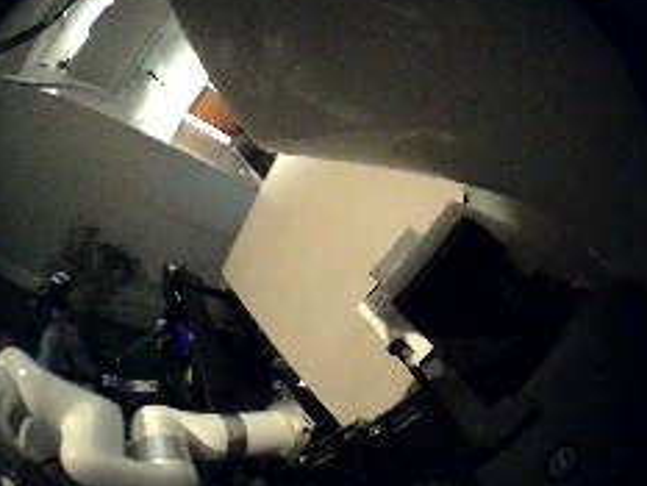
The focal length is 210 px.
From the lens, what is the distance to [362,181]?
1.573ft

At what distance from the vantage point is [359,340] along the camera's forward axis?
0.32m

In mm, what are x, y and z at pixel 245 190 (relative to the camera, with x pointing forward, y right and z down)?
(1844, -703, -499)

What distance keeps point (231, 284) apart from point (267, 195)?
0.38 metres

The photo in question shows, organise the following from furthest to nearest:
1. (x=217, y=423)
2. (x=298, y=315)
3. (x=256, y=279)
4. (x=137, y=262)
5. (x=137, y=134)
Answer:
(x=137, y=262) > (x=137, y=134) > (x=256, y=279) > (x=298, y=315) > (x=217, y=423)

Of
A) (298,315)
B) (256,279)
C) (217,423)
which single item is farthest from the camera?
(256,279)

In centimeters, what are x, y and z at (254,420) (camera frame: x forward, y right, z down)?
(30.9, -12.8, 34.6)

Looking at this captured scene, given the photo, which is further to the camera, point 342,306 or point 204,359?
point 204,359

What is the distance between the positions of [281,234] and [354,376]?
17.43 inches

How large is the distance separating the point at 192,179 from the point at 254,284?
1459 millimetres

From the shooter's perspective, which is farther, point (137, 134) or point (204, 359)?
point (137, 134)

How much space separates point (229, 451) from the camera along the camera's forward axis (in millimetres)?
230

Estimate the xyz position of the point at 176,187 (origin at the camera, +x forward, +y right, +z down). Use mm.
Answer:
(1500, -1217, -500)

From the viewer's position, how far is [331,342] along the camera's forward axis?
1.146ft

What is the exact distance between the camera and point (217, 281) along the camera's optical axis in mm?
2037

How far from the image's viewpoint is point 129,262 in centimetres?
145.2

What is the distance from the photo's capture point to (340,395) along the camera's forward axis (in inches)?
11.37

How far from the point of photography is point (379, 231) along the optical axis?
0.39m

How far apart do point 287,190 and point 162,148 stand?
1416 mm

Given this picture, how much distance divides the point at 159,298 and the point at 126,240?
0.71 meters

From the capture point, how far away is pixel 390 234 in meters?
0.37

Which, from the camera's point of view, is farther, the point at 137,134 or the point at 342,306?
the point at 137,134

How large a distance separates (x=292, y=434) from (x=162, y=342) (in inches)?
37.57
